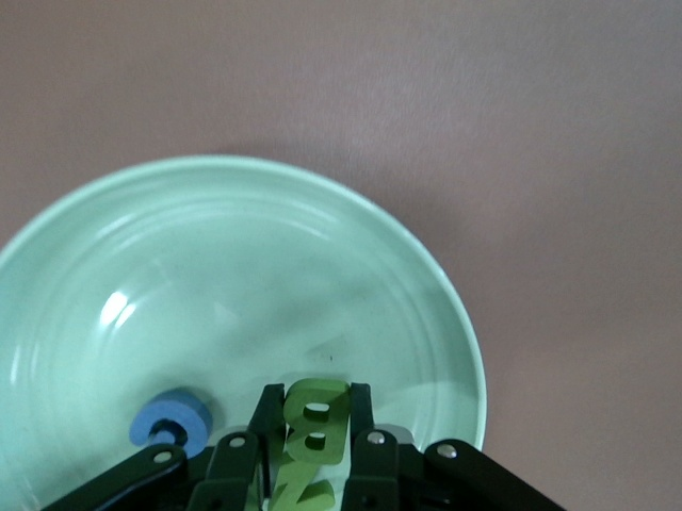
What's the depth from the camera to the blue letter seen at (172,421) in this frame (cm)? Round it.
17 cm

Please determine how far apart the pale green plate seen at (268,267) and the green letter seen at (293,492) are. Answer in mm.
99 mm

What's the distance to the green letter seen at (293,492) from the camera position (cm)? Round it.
18 cm

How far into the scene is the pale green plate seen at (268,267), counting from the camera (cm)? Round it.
17 cm

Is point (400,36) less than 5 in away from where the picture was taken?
no

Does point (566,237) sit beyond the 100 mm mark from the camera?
yes

